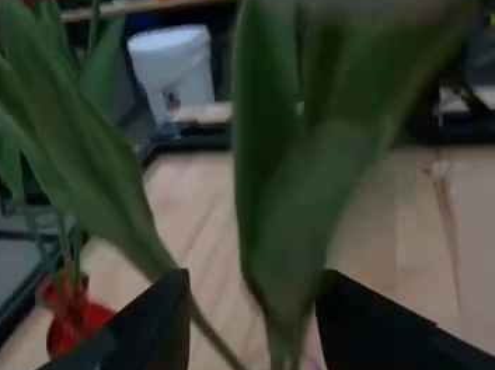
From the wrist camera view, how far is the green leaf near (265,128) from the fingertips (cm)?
Something like 4.0 centimetres.
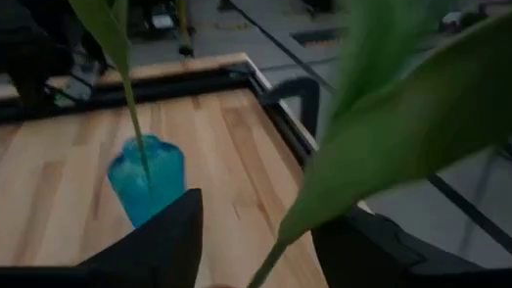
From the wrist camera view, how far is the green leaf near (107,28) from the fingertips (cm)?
Something like 12.4 centimetres.
